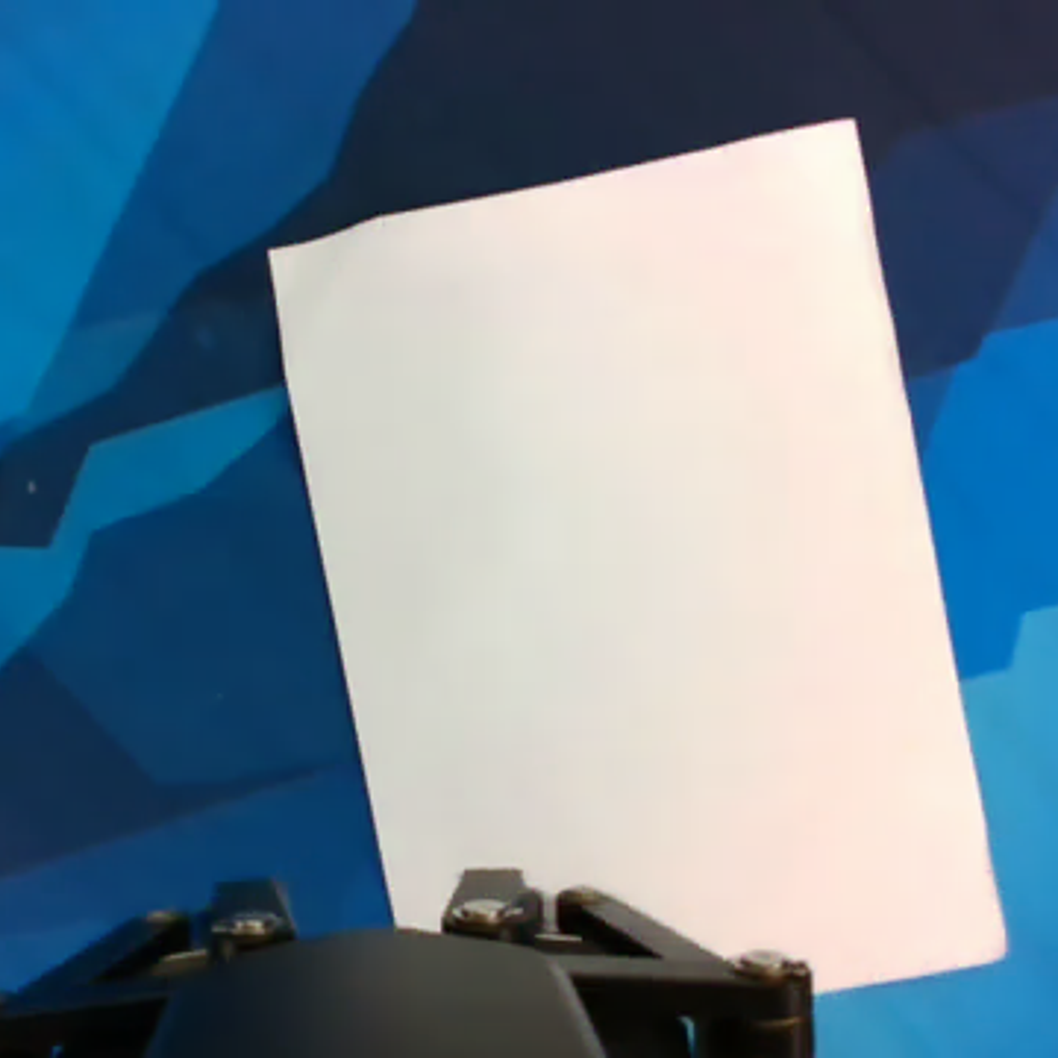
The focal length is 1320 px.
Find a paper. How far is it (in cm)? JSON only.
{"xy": [601, 421], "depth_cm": 46.9}
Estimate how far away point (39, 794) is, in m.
0.487
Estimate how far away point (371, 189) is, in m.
0.470
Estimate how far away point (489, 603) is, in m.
0.475
